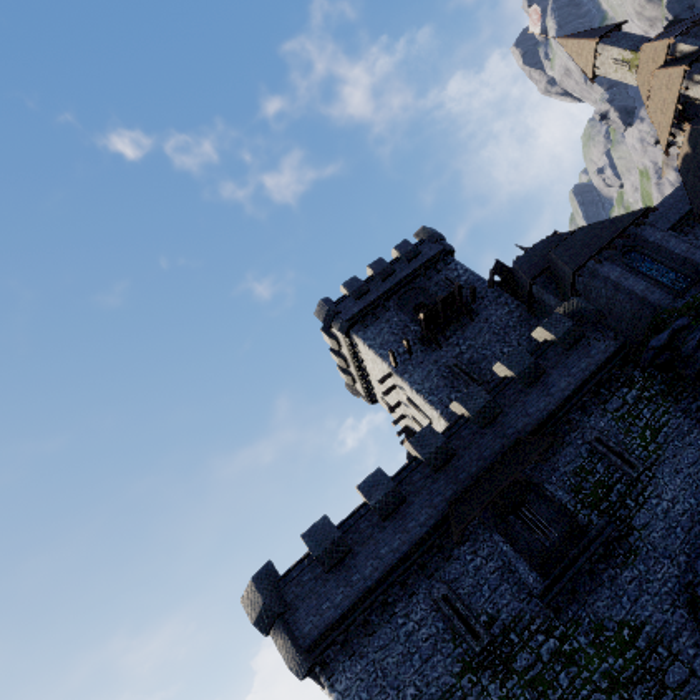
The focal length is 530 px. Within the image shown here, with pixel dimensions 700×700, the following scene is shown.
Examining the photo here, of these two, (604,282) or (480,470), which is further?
(604,282)

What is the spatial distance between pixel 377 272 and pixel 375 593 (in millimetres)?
22611

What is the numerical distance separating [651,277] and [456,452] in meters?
14.5

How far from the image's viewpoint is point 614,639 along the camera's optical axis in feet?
64.8

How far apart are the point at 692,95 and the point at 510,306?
19876mm

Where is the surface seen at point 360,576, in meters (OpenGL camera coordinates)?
(0.57, -8.86, -22.67)

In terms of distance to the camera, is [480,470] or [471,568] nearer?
[471,568]

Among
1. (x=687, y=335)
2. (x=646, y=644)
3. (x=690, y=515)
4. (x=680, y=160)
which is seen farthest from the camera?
(x=680, y=160)

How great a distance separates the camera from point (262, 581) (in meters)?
23.2

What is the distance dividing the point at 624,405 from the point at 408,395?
14.1 metres

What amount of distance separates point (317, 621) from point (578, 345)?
16.9 metres

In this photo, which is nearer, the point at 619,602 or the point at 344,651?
the point at 619,602

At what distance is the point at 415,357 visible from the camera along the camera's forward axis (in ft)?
115

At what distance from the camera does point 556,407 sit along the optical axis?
24.5 meters

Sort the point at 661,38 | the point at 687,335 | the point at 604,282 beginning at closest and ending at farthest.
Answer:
the point at 687,335 < the point at 604,282 < the point at 661,38

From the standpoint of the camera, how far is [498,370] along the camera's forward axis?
26.7 m

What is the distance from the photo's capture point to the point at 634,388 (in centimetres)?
2452

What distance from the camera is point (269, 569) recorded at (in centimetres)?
2379

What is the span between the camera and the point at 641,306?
26.7 metres

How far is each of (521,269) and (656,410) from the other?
541 inches

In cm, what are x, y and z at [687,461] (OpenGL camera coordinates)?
(1427, -459, -2225)

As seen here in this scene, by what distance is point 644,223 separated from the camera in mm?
29072

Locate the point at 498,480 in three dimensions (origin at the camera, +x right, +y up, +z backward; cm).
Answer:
(635, -531, -2284)
